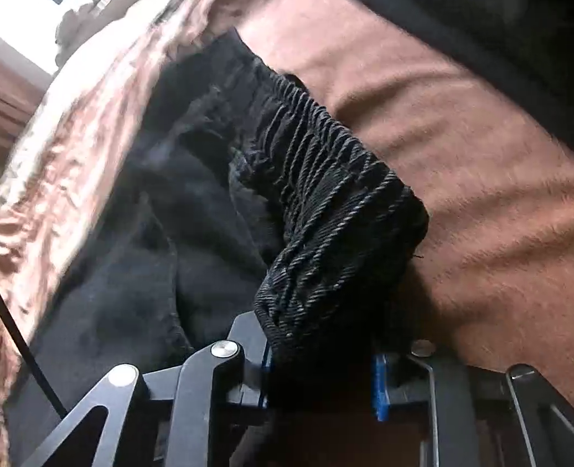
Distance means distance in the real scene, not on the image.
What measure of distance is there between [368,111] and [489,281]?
11.3 centimetres

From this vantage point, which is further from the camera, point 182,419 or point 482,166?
point 482,166

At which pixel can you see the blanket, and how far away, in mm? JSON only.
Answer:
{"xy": [521, 211], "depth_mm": 119}

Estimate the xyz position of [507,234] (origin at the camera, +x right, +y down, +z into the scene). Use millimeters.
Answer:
(87, 2, 120)

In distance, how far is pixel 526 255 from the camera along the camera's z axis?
113 mm

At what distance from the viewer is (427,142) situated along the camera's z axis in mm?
155

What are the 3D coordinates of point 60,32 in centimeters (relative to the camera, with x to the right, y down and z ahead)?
(-115.2, -93.1, 123.9)

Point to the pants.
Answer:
(150,266)

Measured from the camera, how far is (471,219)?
0.131m

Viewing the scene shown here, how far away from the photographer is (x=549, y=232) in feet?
0.357

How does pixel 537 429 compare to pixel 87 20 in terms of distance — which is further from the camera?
pixel 87 20

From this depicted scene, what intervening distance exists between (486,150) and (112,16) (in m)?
1.776

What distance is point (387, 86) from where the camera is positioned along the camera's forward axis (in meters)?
0.180

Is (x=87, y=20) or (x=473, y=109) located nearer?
(x=473, y=109)

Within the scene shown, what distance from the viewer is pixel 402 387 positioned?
0.069 meters

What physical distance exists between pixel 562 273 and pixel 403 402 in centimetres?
9.0

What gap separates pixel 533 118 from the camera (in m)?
0.125

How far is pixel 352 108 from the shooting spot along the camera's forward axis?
0.617 ft
